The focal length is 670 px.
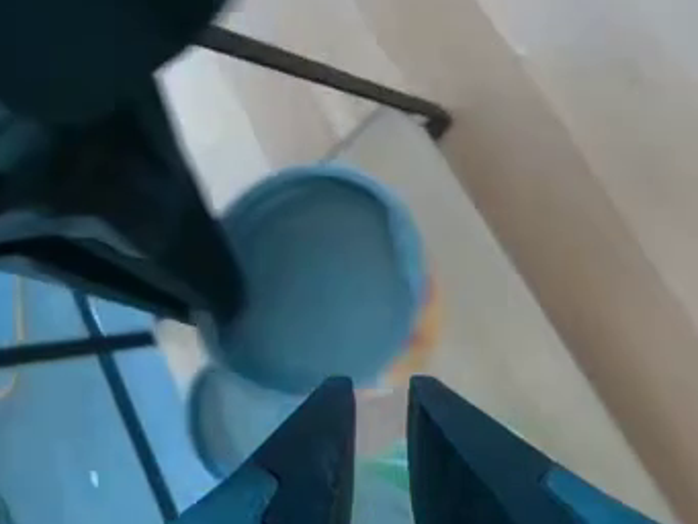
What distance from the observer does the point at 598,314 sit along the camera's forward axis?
11.00 inches

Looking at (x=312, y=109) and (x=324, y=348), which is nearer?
(x=324, y=348)

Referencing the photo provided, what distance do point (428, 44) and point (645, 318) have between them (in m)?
0.159

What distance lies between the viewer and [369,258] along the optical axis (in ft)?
0.592

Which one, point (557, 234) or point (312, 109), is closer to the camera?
point (557, 234)

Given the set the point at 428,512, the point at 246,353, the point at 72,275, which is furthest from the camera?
the point at 246,353

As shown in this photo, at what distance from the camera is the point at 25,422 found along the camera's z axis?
6.964 feet

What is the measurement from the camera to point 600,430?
9.36 inches

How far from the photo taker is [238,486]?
0.066m

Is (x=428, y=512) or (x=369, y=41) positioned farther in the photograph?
(x=369, y=41)

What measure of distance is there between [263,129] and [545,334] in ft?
0.689

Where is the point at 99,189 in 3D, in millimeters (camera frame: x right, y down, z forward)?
(-55, -16, 144)

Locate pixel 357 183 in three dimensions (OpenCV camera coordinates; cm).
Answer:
(0.2, -2.1, 17.8)

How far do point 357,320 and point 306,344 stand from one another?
0.017 meters

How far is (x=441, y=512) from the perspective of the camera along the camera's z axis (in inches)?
3.27

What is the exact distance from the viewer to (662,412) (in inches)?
10.47

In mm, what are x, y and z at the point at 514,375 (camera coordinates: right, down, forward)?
(63, 43, 254)

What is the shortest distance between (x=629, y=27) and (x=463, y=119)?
0.252 feet

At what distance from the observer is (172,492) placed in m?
1.690

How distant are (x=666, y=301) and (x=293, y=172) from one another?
0.166 meters

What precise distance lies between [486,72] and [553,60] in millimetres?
30

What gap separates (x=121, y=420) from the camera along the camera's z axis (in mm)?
1811

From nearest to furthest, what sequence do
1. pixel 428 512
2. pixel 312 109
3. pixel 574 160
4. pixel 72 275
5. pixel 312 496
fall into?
1. pixel 312 496
2. pixel 428 512
3. pixel 72 275
4. pixel 574 160
5. pixel 312 109
